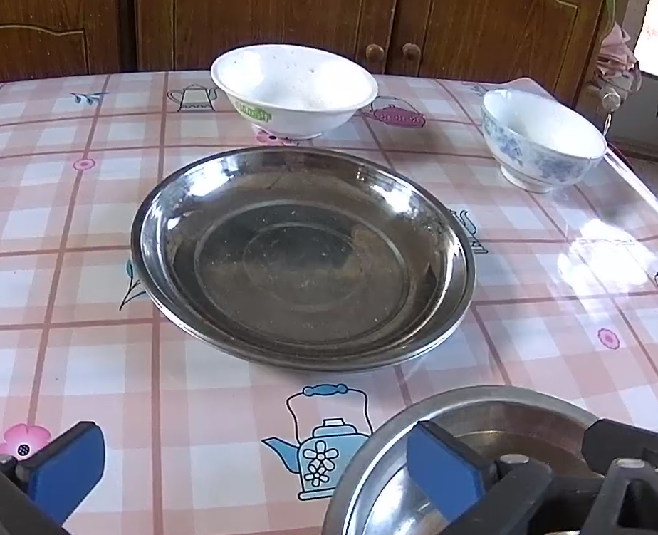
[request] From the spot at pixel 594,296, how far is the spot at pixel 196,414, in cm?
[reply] 30.3 centimetres.
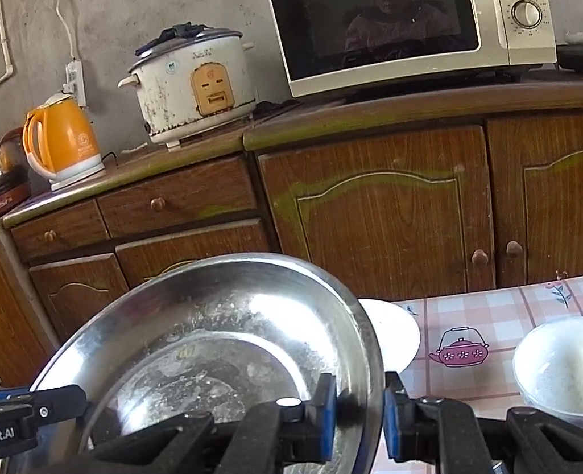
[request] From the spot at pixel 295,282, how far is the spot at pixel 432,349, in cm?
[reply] 32.0 centimetres.
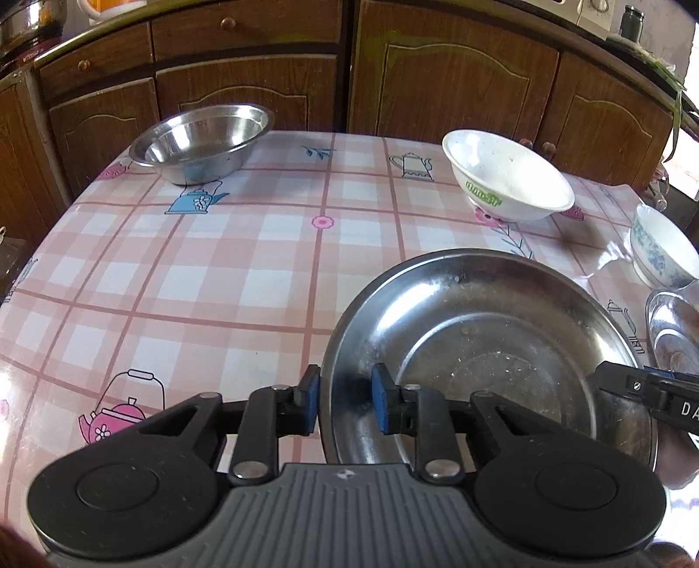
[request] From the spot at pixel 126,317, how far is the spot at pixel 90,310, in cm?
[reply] 4.0 centimetres.
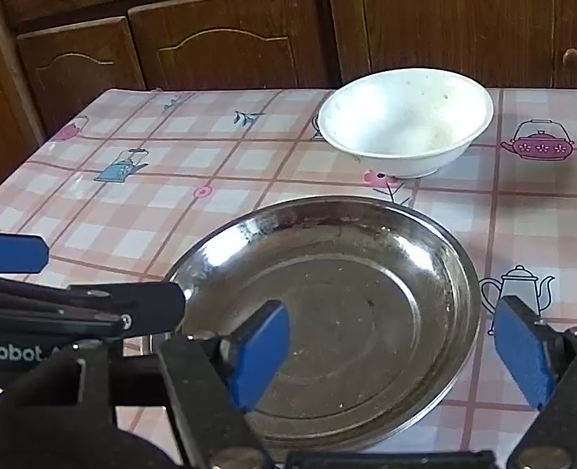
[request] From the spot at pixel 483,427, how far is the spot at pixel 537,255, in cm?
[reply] 14.4 centimetres.
